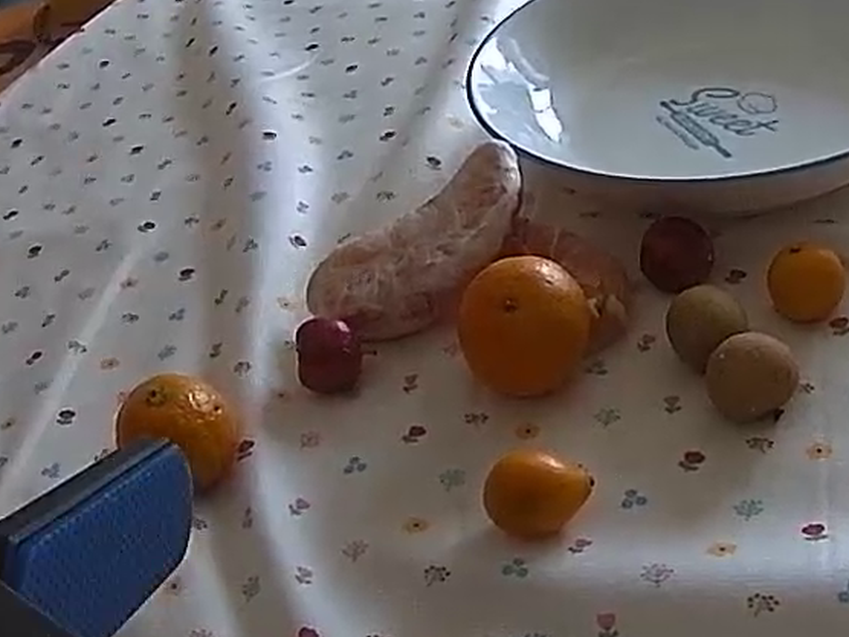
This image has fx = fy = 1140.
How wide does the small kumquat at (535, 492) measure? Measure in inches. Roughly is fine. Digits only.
1
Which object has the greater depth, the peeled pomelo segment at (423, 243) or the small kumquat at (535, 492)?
peeled pomelo segment
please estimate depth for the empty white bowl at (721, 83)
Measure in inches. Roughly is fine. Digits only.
20
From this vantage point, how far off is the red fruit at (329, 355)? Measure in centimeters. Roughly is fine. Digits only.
37
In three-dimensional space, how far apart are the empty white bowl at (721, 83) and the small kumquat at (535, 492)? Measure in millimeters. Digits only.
251
